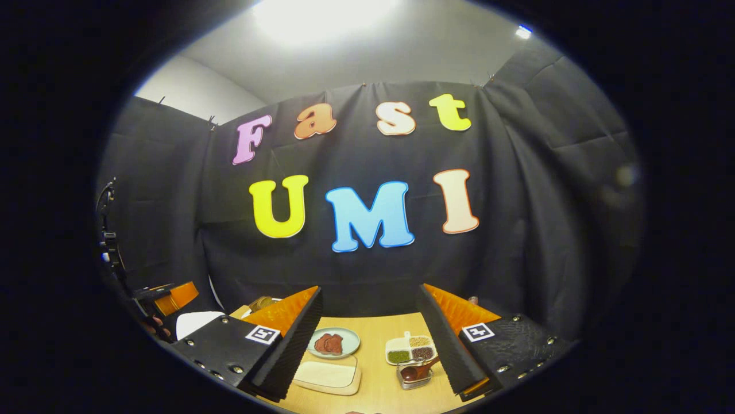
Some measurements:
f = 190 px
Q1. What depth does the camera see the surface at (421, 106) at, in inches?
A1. 32.1 inches

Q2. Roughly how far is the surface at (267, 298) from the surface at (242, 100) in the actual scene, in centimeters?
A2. 247.9 centimeters

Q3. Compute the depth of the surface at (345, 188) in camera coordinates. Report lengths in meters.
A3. 0.768 meters

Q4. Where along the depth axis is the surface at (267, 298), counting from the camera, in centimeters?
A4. 51.5 centimeters

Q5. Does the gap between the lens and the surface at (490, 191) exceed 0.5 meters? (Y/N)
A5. Y

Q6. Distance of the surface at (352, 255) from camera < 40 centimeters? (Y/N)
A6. N

